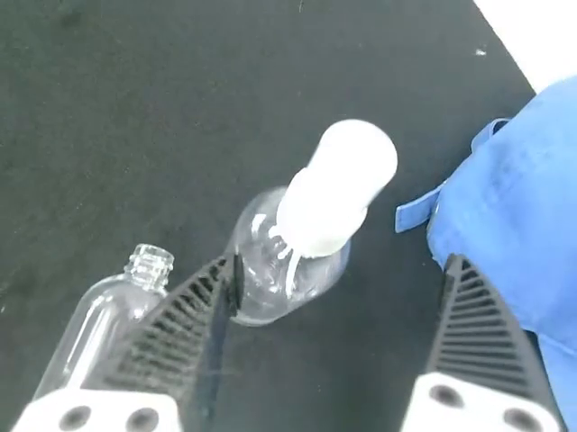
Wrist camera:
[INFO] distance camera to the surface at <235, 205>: 24.1 centimeters
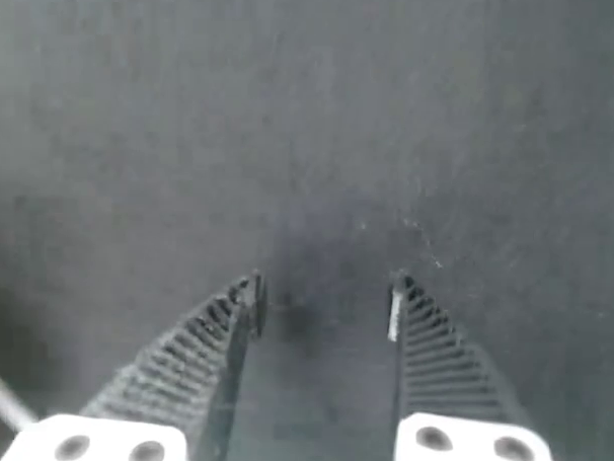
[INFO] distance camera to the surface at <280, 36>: 13.8 centimeters
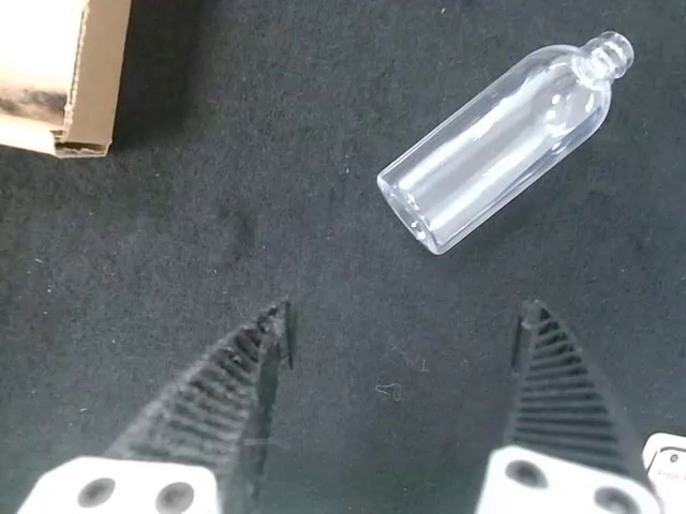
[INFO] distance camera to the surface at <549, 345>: 10.9 centimeters
